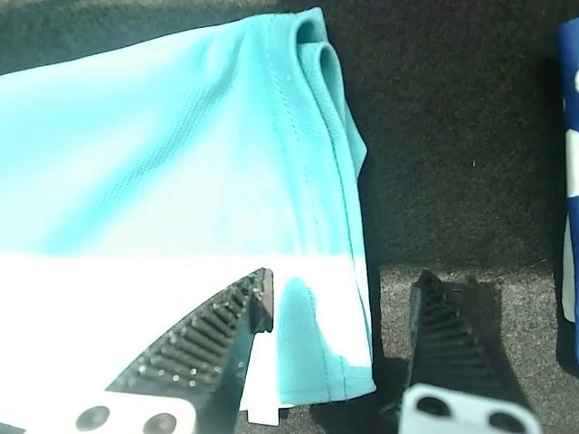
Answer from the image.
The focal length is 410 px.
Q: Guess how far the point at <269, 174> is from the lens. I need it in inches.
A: 6.0 inches
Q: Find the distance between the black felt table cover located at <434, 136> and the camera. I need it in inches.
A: 6.2 inches
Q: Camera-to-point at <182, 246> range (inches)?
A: 6.3 inches
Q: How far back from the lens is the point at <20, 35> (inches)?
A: 6.5 inches
